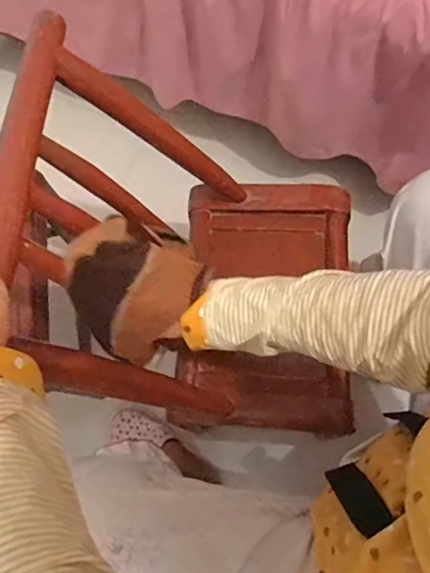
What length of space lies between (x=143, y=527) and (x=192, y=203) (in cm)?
50.1

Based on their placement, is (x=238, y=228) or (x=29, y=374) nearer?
(x=29, y=374)

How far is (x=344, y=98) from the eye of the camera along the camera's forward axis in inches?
32.80

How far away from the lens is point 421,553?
0.924ft

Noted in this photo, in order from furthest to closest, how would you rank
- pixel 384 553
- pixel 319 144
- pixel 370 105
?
pixel 319 144, pixel 370 105, pixel 384 553

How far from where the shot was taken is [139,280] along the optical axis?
47.1 centimetres

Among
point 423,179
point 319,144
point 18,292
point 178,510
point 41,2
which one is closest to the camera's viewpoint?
point 178,510

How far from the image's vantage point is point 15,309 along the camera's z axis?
0.738 metres

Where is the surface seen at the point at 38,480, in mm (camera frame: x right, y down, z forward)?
(-112, 123, 315)

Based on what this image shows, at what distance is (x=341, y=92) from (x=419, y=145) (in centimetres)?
16.3

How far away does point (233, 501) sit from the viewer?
0.537 metres

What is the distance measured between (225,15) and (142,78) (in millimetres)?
262

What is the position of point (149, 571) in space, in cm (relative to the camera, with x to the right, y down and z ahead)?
(-6.1, 26.7, 46.8)

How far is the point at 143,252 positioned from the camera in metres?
0.486

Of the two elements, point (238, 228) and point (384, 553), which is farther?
point (238, 228)

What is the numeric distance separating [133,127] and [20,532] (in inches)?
18.25

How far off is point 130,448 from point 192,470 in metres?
0.192

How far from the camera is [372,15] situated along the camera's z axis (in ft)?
2.260

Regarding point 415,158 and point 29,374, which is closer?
point 29,374

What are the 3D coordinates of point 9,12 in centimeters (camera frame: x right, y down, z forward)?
(-46.0, -61.3, 109.6)

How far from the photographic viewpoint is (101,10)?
1008 millimetres

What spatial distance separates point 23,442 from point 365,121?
2.525 feet

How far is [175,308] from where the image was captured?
47.1 centimetres
